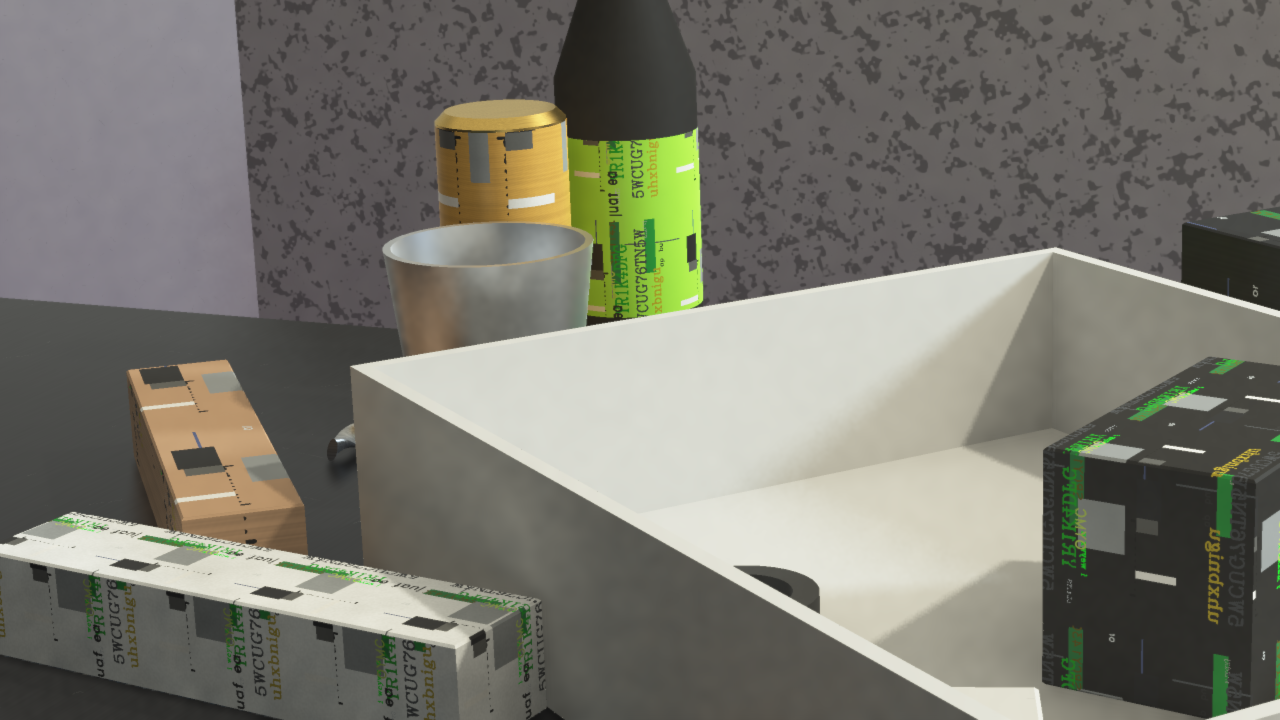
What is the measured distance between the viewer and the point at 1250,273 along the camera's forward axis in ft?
3.360

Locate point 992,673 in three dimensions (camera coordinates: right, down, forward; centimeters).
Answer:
(10.7, 9.5, 78.7)

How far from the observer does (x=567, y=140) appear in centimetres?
107.7

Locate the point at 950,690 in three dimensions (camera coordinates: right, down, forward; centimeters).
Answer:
(7.1, 7.5, 59.0)

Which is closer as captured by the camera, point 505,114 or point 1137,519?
point 1137,519

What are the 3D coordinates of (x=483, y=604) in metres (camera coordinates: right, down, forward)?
(-0.047, 0.073, 0.769)

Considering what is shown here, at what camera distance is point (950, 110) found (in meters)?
1.475

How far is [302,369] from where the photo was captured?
1.177 meters

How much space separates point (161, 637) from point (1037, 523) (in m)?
0.315

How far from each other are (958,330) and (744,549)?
5.91 inches

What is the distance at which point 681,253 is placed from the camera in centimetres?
108.5

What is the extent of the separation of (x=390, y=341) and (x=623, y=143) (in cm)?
20.8

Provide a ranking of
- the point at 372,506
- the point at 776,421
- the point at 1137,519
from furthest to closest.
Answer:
the point at 776,421 > the point at 372,506 > the point at 1137,519

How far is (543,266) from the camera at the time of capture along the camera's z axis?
94.0 cm

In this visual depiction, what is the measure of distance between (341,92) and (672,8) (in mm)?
238

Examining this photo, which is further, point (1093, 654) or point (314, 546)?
point (314, 546)

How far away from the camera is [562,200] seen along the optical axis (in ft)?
3.399

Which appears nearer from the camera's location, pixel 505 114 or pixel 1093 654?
pixel 1093 654

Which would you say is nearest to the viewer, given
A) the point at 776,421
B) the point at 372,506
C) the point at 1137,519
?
the point at 1137,519

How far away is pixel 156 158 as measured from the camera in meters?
3.855

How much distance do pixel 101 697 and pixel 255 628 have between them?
64 millimetres

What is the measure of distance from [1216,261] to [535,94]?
2.061ft

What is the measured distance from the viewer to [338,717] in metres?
0.768
